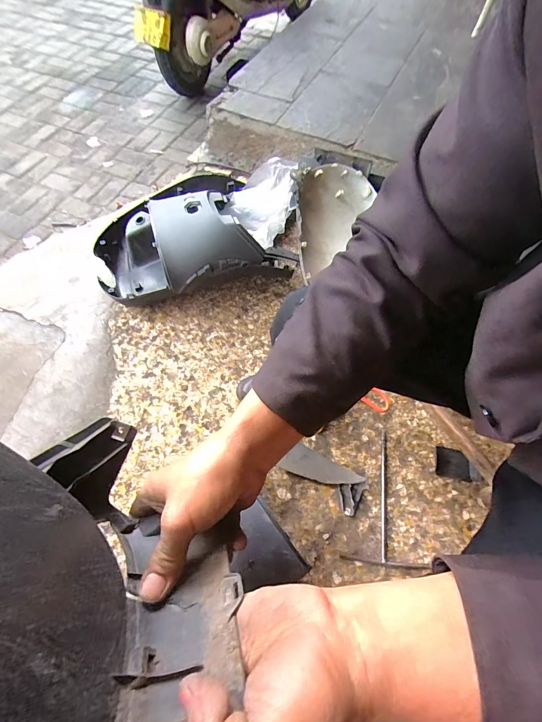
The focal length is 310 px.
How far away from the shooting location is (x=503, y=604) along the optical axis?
18.2cm

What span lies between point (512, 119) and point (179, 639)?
1.162ft

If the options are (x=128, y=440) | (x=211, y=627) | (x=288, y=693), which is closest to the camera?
(x=288, y=693)

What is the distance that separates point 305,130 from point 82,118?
4.434ft

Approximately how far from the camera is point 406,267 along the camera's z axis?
0.764 ft

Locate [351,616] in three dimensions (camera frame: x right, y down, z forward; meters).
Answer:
(0.046, 0.148, 0.178)

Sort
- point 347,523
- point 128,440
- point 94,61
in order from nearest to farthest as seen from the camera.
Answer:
point 128,440 → point 347,523 → point 94,61

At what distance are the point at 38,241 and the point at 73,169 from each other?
45.3cm

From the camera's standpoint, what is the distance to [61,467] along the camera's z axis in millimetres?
246

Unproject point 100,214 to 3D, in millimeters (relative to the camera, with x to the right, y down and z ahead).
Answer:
(-751, -643, 1349)

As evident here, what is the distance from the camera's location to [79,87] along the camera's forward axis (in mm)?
1834

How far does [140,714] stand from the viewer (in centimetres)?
16.1

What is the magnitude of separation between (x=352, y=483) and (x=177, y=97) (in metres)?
2.22

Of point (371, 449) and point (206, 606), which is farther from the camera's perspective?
point (371, 449)

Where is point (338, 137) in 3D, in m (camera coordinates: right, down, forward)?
(0.263, -0.871, 1.195)

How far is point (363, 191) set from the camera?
102.7 centimetres

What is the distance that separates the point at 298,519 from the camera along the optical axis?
0.68 meters

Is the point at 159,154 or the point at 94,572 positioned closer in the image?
the point at 94,572

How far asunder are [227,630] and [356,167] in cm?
119.6

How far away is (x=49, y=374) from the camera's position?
2.806 ft

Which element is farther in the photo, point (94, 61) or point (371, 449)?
point (94, 61)

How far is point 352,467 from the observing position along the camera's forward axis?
0.73 metres

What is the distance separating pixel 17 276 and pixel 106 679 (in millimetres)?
1374
